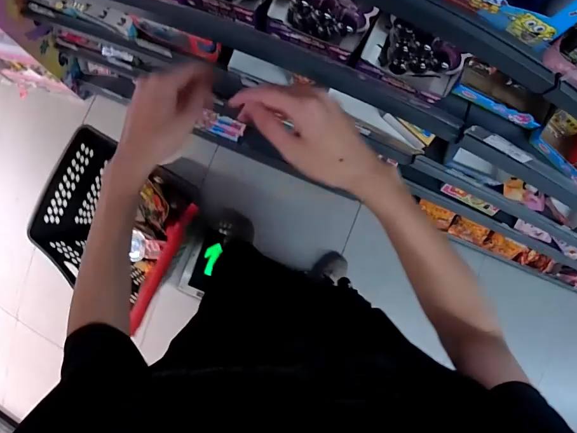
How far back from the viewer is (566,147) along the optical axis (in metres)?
0.645

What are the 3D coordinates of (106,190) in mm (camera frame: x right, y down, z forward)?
(-179, -23, 354)

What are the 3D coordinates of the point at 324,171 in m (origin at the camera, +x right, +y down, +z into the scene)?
(0.033, -0.040, 0.353)

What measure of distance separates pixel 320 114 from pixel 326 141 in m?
0.025

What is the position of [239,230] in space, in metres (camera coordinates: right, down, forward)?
(-0.183, 0.053, 1.465)

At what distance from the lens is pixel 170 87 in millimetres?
372

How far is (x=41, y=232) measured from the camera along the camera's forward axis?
99.4 centimetres

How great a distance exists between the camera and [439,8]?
380mm

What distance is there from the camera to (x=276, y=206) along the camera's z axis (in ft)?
4.863

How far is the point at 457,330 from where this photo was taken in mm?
368

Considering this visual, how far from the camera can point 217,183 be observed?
1.451m

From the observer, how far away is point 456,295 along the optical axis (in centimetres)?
35.7

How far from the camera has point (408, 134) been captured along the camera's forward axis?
882 millimetres
